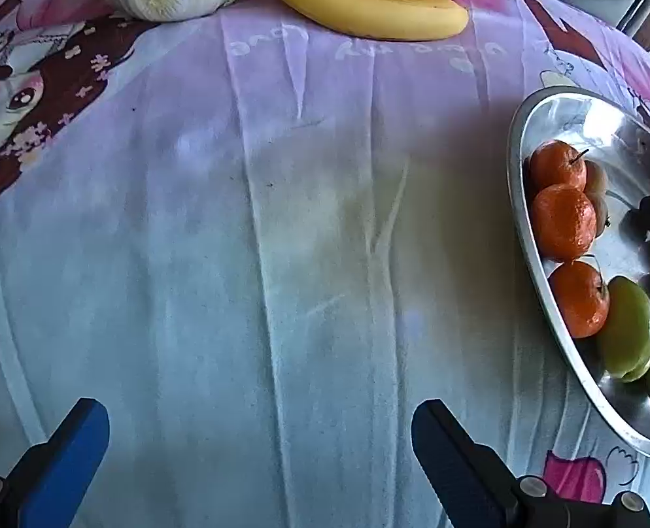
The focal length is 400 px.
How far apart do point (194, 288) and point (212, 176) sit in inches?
2.29

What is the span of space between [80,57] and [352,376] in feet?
0.875

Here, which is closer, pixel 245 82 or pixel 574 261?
pixel 574 261

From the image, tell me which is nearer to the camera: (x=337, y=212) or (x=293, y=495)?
(x=293, y=495)

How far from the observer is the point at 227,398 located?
14.5cm

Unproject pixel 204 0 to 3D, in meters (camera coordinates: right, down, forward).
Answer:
(-0.072, -0.180, 0.220)

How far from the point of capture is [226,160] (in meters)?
0.190

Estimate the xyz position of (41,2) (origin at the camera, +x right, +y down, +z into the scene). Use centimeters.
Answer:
(-24.7, -25.6, 24.5)

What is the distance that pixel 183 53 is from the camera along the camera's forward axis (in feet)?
0.718

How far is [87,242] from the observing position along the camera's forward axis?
163 mm

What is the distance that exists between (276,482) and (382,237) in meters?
0.116

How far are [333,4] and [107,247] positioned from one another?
0.690 ft

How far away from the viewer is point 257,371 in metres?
0.151

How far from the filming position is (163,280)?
16.1cm

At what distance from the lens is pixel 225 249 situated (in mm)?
171

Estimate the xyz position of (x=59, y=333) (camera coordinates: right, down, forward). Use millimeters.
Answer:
(-114, 29, 144)

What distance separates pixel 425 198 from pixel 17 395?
0.703ft

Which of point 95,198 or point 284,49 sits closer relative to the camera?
point 95,198

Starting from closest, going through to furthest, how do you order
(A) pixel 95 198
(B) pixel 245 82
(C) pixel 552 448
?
1. (C) pixel 552 448
2. (A) pixel 95 198
3. (B) pixel 245 82

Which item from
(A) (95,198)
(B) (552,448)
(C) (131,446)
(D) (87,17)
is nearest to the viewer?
(C) (131,446)

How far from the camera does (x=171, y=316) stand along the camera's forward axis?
0.509 feet

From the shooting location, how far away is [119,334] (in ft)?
0.486
